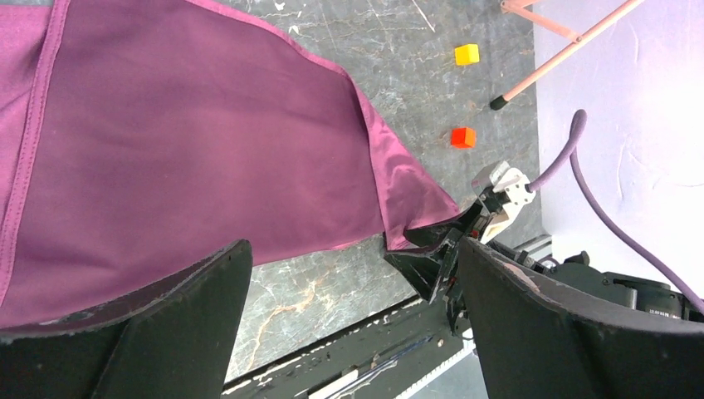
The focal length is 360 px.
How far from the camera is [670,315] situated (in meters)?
0.296

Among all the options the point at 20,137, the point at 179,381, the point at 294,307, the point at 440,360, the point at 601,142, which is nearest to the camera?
the point at 179,381

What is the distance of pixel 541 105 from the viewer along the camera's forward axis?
0.773 meters

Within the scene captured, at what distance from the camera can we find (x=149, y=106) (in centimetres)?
28.1

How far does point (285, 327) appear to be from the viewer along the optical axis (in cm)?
36.5

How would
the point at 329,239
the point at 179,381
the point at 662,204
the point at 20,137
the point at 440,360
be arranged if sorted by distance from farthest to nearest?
1. the point at 662,204
2. the point at 440,360
3. the point at 329,239
4. the point at 20,137
5. the point at 179,381

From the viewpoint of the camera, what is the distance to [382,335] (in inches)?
18.01

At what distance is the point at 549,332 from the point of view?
0.078 meters

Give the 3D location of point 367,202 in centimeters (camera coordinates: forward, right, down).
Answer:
(43.6, 1.2, 0.2)

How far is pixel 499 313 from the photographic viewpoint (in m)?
0.105

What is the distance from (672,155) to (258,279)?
0.732 m

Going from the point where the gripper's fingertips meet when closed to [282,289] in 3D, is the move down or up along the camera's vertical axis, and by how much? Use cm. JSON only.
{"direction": "down", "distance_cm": 7.1}

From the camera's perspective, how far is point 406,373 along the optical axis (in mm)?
485

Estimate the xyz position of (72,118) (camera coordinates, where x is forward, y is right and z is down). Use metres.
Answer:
(0.249, -0.200, -0.058)

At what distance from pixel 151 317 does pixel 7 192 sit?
239mm

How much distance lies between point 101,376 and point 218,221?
0.269 metres

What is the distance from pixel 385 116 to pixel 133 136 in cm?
28.1

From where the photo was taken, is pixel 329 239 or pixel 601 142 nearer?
pixel 329 239

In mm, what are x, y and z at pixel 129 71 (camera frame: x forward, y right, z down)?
(272, -174, -98)

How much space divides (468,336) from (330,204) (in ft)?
1.161

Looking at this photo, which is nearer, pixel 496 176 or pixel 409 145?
pixel 496 176

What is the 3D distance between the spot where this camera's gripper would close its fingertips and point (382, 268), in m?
0.316

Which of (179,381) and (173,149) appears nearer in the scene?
(179,381)

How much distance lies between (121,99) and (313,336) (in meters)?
0.285

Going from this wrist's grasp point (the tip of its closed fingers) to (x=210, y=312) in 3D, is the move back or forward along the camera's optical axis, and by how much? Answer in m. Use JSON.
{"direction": "back", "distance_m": 0.043}

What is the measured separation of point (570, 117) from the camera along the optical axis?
2.427ft

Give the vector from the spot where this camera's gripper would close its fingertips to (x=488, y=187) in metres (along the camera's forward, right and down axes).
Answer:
(0.169, 0.118, -0.030)
